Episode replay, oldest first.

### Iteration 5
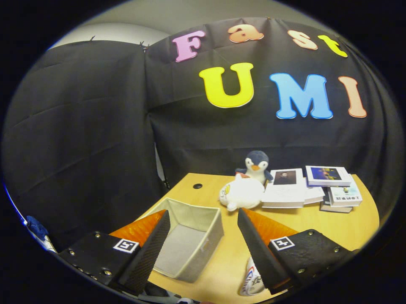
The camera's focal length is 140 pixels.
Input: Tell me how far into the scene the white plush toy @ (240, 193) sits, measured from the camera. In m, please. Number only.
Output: 0.49
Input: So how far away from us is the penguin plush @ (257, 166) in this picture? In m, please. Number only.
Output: 0.56
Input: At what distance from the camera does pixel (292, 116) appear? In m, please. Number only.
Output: 0.64
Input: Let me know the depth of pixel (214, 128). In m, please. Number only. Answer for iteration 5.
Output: 0.86

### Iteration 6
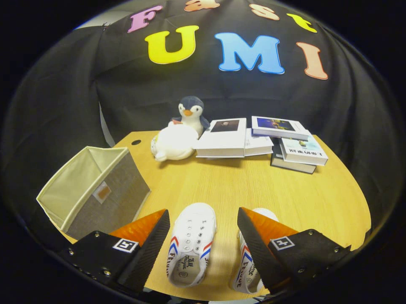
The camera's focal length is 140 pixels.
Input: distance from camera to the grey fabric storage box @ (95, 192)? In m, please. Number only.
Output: 0.18
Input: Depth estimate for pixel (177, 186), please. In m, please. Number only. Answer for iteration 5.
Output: 0.81
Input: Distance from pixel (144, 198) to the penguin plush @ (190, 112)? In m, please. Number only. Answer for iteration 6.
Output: 0.39
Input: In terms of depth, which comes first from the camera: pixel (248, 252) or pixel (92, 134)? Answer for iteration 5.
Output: pixel (248, 252)
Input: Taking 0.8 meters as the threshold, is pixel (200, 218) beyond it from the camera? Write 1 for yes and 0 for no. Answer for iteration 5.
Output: 0
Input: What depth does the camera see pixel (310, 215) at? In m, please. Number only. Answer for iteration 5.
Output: 0.36
